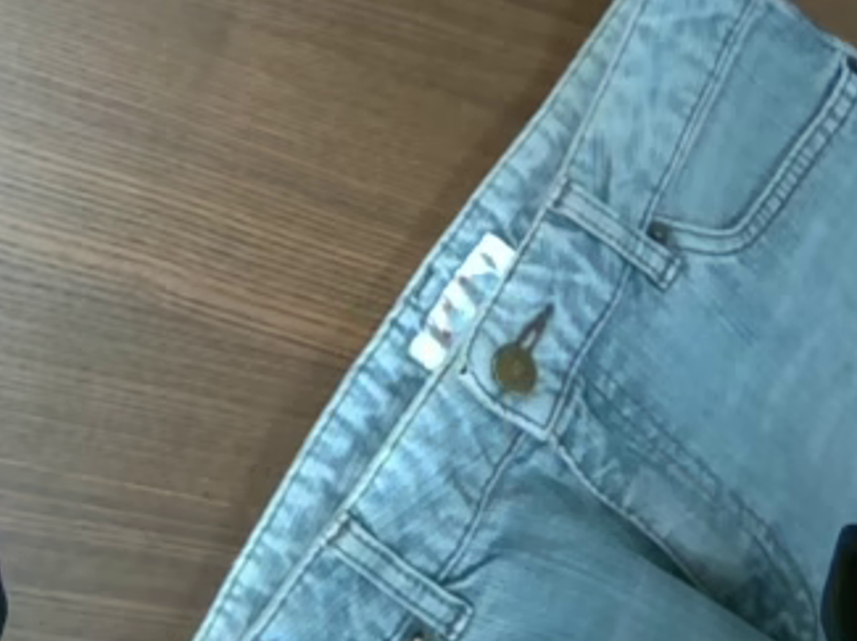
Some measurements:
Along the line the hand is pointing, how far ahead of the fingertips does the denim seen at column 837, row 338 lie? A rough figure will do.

Approximately 9 inches

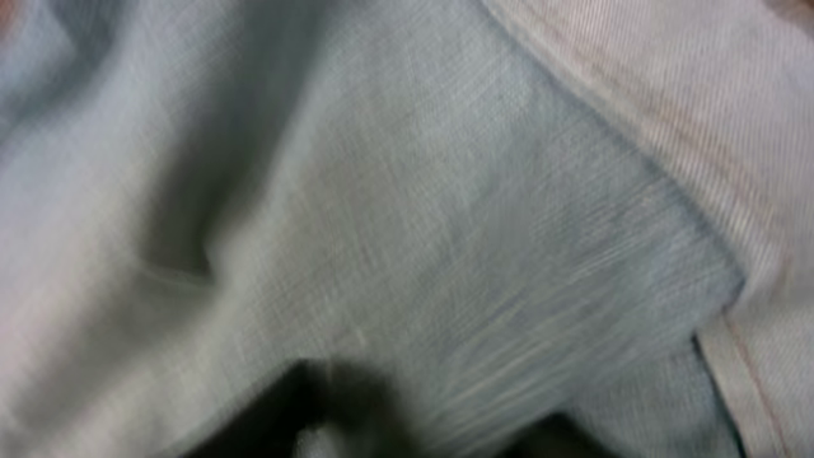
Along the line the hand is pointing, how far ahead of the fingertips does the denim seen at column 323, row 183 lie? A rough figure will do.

Approximately 2 inches

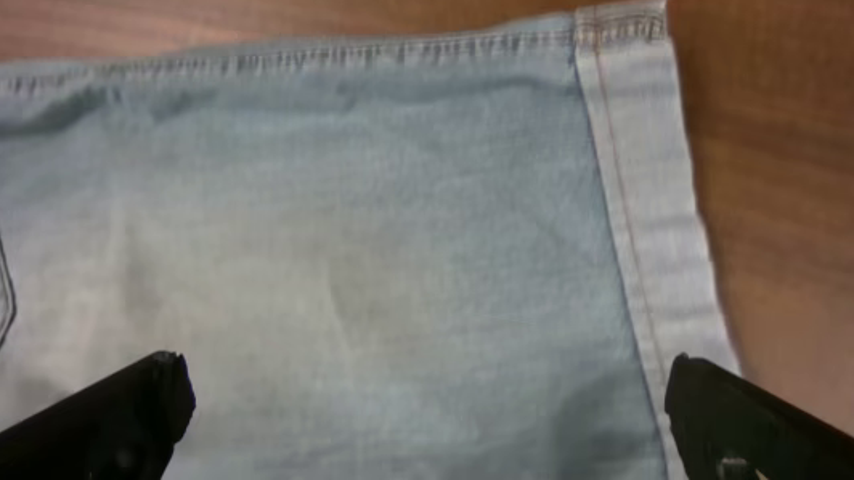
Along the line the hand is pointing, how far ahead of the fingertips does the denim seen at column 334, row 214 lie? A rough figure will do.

Approximately 6 inches

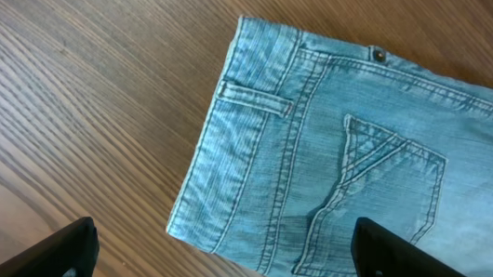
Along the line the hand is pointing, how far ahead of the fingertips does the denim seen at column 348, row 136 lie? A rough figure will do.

Approximately 6 inches

